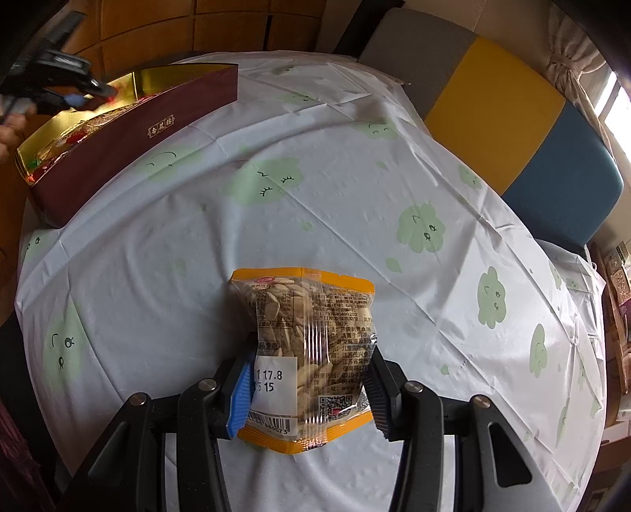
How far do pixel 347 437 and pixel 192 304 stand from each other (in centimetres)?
10.9

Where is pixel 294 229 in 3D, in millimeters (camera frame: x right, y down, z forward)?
(-10, -30, 158)

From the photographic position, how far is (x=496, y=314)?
167mm

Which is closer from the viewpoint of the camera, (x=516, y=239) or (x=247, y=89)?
(x=516, y=239)

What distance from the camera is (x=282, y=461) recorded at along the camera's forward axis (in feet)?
0.30

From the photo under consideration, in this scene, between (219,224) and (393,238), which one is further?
(393,238)

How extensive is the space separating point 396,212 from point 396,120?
192 millimetres

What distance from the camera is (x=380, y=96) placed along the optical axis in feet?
1.08

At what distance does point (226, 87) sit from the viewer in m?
0.22

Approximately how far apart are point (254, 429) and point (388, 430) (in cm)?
6.0

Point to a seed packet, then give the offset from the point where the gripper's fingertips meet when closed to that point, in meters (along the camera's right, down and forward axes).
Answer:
(308, 347), offset (-0.002, -0.007, -0.034)

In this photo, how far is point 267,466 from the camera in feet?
0.29

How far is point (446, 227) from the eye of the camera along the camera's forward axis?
19.8 cm

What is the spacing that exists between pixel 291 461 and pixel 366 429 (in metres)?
0.04

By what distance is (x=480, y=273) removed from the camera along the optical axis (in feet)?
0.60

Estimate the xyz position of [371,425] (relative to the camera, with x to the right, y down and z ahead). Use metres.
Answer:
(0.033, 0.082, 0.110)

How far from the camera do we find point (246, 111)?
230 millimetres
